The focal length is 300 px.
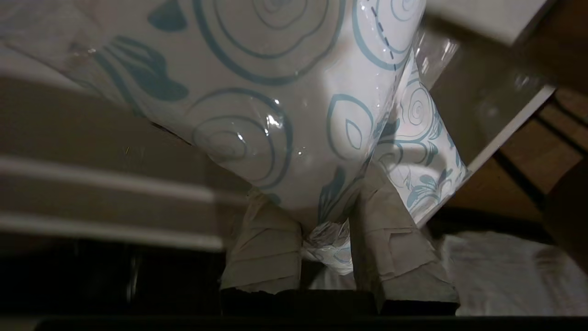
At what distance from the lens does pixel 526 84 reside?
0.306m

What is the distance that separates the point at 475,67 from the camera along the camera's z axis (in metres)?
0.374

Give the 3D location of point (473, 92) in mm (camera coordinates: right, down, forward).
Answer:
(228, -93, 370)

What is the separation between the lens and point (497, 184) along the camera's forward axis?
3.924 feet

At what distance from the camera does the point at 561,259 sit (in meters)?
1.113

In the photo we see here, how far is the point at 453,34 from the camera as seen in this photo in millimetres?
378

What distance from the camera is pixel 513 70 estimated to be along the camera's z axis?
32.3 cm

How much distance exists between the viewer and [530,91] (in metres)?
0.301

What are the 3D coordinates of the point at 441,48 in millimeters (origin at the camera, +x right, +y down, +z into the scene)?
(199, -156, 392)

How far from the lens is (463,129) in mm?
373

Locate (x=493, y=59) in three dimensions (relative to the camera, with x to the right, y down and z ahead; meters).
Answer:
(0.240, -0.127, 0.350)

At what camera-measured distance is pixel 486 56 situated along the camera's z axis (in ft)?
1.178
